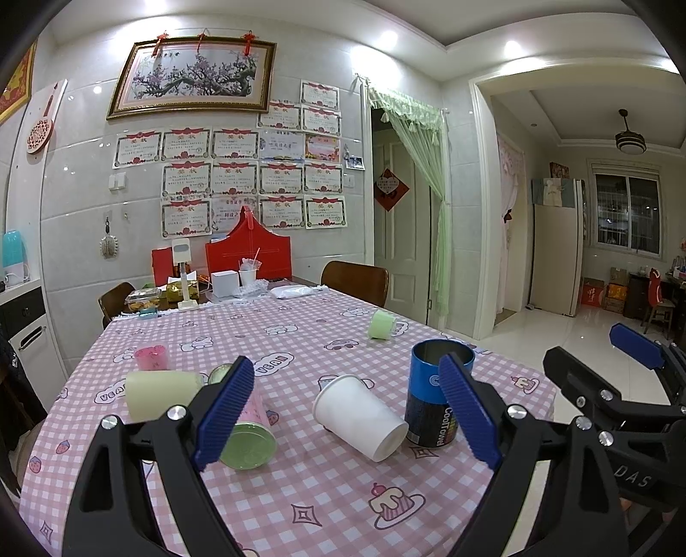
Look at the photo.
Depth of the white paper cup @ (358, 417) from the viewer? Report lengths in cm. That's 23.5 centimetres.
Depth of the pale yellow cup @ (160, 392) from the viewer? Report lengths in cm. That's 23.6 centimetres.
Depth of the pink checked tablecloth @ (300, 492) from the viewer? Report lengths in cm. That's 19.0 centimetres.
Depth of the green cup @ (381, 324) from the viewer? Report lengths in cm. That's 52.9 centimetres.
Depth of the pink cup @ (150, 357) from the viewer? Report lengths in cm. That's 30.7 centimetres.
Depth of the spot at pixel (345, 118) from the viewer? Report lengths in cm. That's 150.6 centimetres.
